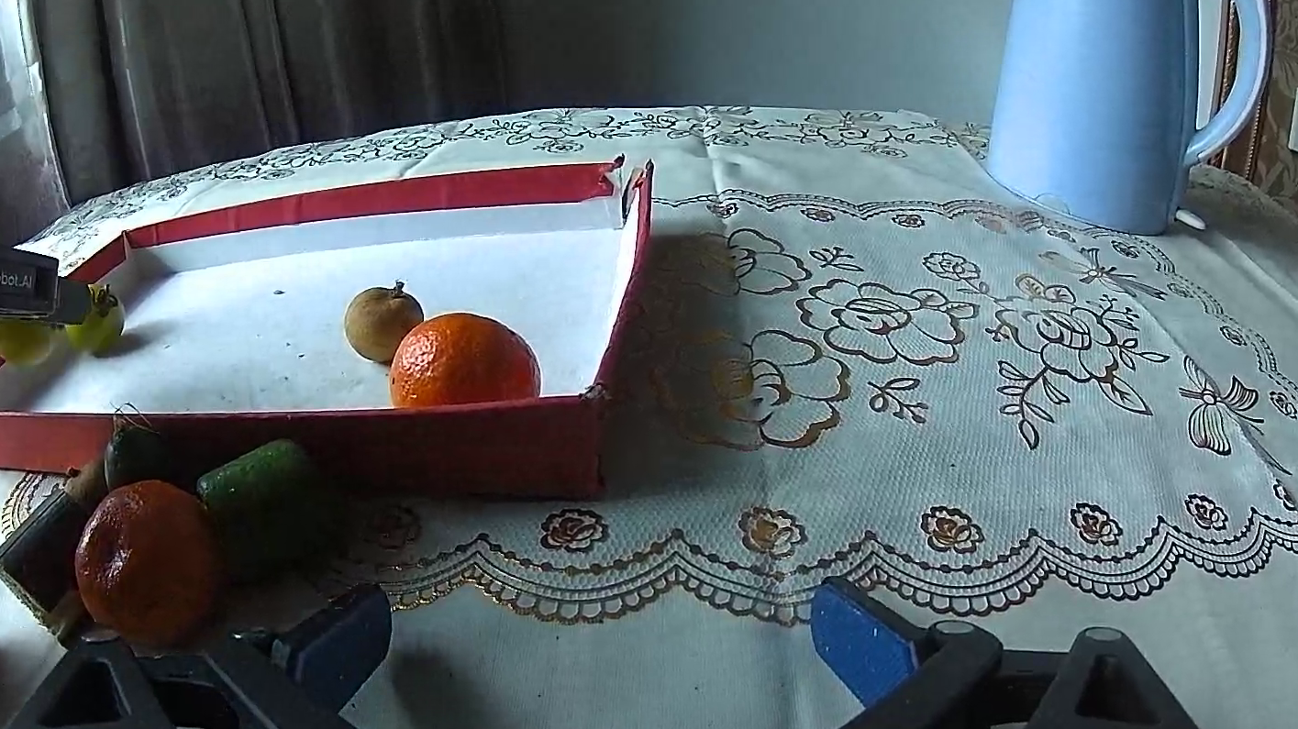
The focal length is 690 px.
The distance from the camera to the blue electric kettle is 29.0 centimetres.
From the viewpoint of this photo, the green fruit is 15.9 centimetres away.
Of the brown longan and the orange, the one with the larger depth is the brown longan.
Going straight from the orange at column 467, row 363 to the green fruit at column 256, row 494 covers 6.5 centimetres.
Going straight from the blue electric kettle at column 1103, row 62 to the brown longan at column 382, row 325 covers 43.1 centimetres.
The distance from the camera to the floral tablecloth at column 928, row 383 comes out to 22.0 centimetres.
